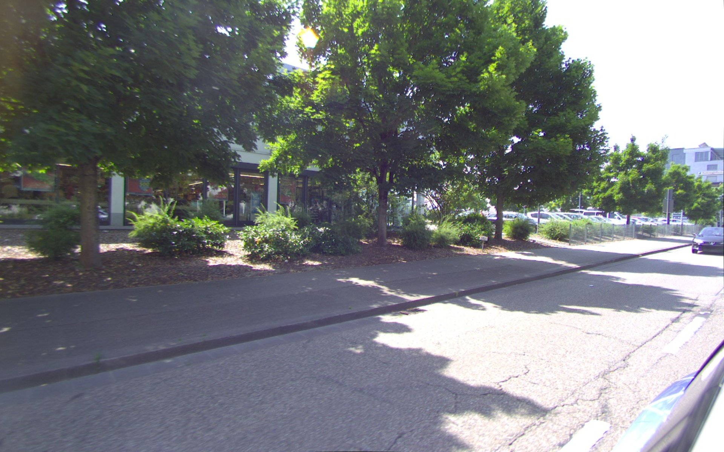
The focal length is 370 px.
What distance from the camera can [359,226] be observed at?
14101 mm

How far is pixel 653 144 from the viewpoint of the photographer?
98.7 ft

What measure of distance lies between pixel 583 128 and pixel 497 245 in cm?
543

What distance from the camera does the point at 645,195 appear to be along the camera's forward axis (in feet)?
93.9

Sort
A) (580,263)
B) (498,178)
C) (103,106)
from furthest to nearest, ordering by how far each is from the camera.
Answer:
(498,178) > (580,263) > (103,106)

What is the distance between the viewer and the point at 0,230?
36.4ft

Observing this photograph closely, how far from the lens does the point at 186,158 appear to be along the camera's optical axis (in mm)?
8368

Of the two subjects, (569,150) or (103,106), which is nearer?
(103,106)

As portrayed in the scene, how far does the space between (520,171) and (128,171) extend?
48.2 ft

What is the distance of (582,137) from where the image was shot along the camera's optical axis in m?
15.1

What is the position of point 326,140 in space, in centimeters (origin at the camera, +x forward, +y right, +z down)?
(1049, -86, -220)

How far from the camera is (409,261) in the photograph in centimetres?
1115

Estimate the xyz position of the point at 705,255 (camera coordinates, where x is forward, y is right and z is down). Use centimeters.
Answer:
(1715, 1594, 149)

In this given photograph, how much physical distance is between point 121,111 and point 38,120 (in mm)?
1809

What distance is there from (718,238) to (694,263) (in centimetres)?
782

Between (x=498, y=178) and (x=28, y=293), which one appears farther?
(x=498, y=178)

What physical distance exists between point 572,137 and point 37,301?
55.4 feet

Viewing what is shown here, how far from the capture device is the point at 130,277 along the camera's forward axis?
693 centimetres

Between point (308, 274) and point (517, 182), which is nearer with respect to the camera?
point (308, 274)

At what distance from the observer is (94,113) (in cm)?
494

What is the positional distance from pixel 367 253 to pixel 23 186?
12177mm

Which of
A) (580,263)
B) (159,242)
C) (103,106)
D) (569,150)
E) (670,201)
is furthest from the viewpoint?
(670,201)

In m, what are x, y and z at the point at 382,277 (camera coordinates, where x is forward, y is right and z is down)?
(8.41, 0.58, 1.21)
